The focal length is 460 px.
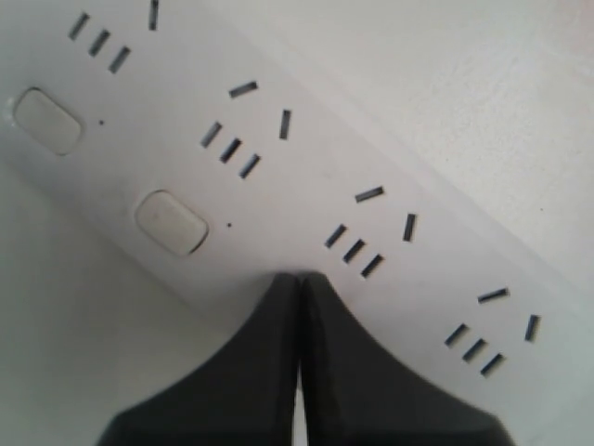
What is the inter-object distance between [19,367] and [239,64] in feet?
0.344

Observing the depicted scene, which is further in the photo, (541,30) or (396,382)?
(541,30)

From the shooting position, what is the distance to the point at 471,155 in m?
0.120

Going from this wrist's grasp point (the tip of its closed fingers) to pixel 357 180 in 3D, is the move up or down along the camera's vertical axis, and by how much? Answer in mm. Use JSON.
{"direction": "up", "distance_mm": 39}

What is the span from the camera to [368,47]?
0.114m

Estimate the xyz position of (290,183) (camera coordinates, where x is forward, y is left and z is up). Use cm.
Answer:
(11.9, 0.1, 0.5)

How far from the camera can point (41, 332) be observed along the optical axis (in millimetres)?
129

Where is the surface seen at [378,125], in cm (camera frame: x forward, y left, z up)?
(11.8, -2.1, 2.0)

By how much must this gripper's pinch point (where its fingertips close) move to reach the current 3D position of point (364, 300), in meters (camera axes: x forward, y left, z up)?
(0.003, -0.017, 0.007)

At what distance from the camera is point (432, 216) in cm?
12.1

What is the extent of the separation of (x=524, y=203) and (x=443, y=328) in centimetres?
4.0

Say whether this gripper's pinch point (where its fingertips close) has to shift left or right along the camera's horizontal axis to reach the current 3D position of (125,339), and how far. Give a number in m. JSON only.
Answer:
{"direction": "left", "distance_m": 0.050}

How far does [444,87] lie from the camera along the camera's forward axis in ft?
0.382

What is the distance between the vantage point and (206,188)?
0.120 metres

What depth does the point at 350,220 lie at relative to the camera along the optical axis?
121 millimetres

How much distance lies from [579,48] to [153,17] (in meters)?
0.106

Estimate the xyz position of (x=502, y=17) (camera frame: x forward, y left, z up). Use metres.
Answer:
(0.113, -0.050, 0.045)

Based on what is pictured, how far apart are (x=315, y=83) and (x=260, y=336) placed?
65 mm

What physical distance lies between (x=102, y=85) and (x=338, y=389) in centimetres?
9.3

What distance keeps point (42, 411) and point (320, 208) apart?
0.329 ft

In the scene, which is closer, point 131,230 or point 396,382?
point 396,382

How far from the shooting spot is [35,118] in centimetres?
11.8

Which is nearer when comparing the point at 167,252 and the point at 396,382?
the point at 396,382

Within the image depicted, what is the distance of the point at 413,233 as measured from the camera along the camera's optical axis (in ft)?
0.397

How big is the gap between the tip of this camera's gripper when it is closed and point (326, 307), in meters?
0.027
